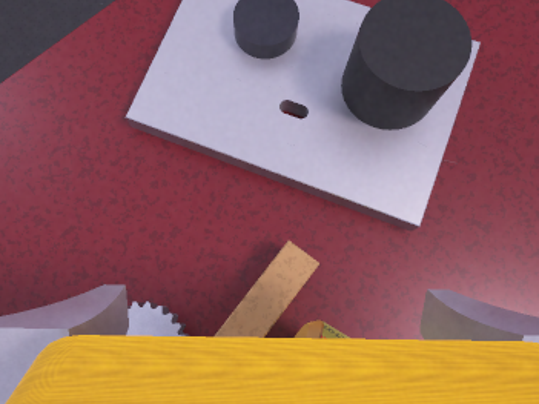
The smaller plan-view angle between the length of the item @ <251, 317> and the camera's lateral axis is 53°.
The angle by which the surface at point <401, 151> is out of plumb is 90°.
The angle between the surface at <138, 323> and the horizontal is 0°.
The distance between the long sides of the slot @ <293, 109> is 0.3 inches.
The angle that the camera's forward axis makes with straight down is 15°.
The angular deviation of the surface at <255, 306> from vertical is 90°.
